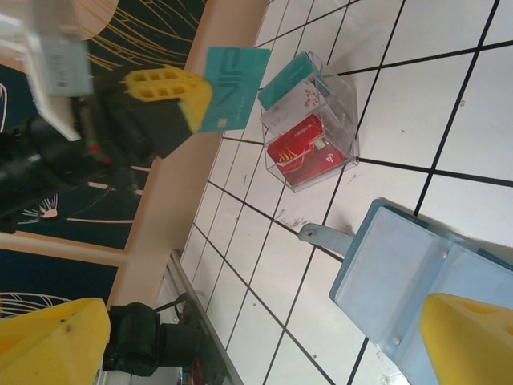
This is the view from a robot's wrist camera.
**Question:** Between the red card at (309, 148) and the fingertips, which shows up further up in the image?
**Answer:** In the image, the red card at (309, 148) appears further up.

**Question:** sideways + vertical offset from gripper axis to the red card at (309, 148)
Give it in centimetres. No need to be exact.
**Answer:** Move 5 centimetres to the right and 3 centimetres down.

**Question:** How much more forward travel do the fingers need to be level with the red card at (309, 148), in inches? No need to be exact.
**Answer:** About 10 inches along the axis.

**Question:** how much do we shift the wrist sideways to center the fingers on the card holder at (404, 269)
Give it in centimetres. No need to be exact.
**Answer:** Something like 11 centimetres to the right.

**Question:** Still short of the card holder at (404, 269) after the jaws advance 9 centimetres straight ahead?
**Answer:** yes

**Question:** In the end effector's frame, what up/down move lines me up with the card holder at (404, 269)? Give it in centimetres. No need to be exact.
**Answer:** Shift 8 centimetres down.

